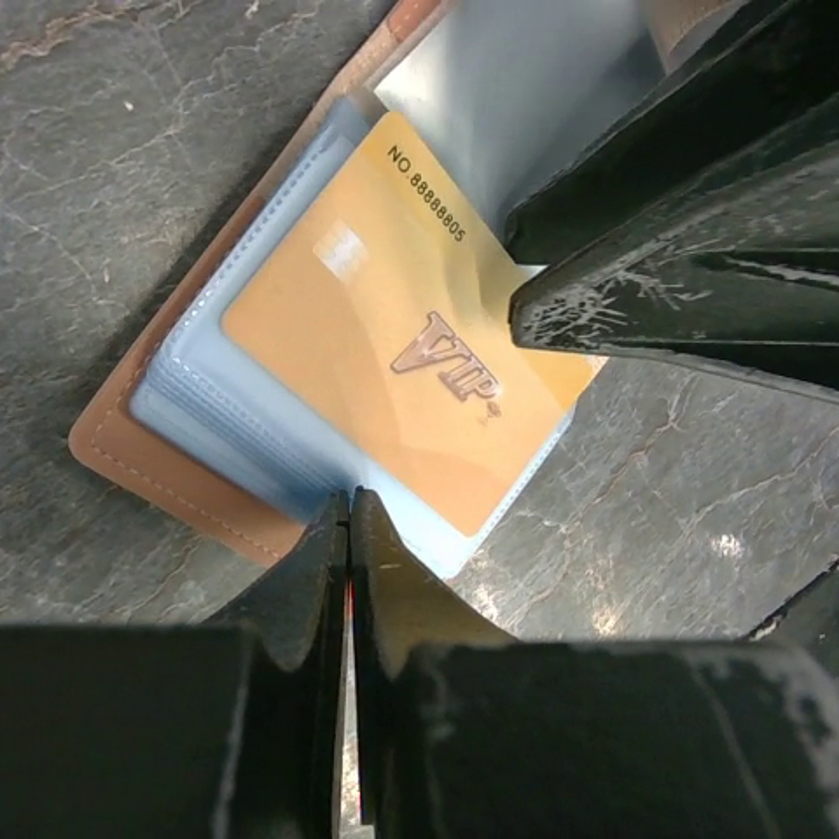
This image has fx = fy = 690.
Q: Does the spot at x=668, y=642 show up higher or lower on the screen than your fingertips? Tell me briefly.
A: In the picture, the spot at x=668, y=642 appears lower than the fingertips.
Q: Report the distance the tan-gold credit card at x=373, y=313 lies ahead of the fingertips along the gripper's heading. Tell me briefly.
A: Approx. 24mm.
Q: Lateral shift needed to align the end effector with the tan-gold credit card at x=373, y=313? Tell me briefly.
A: 5mm right or so.
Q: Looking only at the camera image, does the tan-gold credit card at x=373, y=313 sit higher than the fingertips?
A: Yes.
